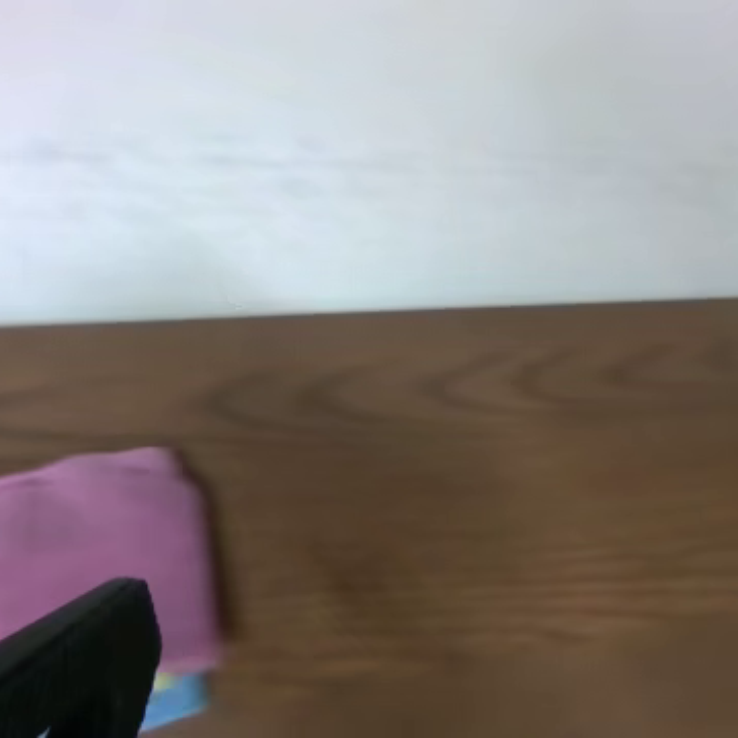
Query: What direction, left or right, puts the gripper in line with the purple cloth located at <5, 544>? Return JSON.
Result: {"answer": "left"}
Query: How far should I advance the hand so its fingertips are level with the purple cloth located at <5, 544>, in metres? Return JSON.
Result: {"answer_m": 0.220}
